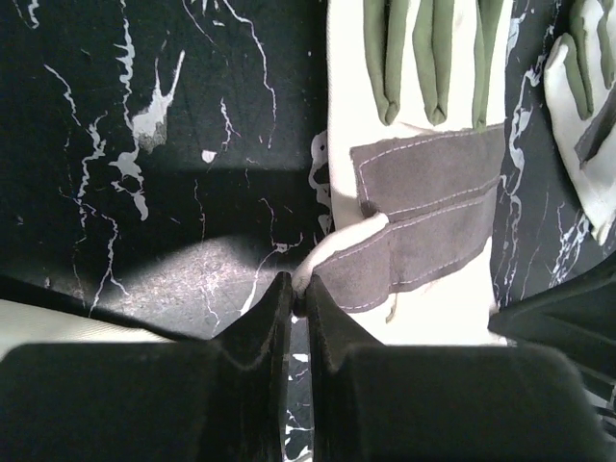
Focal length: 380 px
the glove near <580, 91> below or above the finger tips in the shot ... Above.
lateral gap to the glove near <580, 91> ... Right by 21.0 cm.
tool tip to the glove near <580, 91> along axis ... 18.3 cm.
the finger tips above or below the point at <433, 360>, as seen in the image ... Above.
